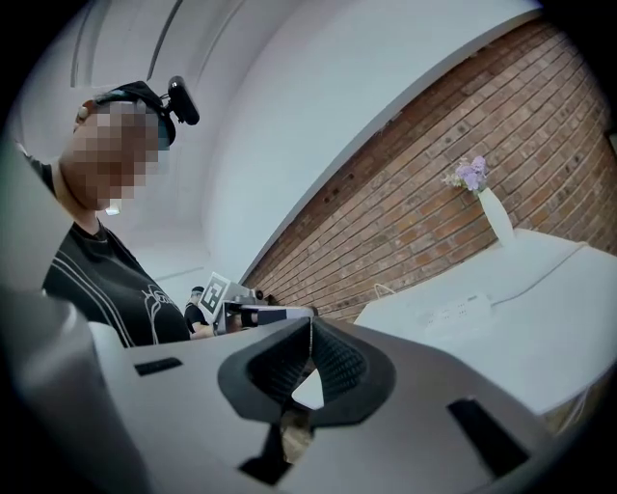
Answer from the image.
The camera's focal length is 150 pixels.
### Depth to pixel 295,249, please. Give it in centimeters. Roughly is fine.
109 cm.

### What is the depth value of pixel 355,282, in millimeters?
809 mm.

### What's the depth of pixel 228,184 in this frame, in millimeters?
1394 mm.

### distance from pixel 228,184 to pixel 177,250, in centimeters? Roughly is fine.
184 cm.

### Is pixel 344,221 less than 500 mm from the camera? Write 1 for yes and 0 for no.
0

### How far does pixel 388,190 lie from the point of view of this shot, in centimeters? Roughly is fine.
61 cm.

